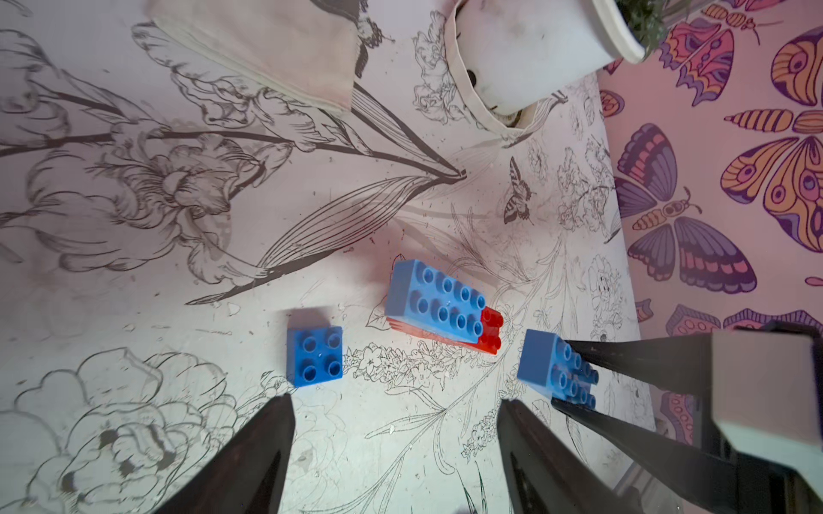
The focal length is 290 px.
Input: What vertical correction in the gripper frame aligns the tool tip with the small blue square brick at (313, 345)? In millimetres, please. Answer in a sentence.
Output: The TCP, moving up or down in the end effector's frame to center on the small blue square brick at (313, 345), needs to go 42 mm down.
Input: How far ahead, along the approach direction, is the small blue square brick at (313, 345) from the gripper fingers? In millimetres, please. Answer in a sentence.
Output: Moving straight along its axis, the tool tip reaches the level of the small blue square brick at (313, 345) after 74 mm.
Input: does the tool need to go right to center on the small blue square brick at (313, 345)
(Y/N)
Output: N
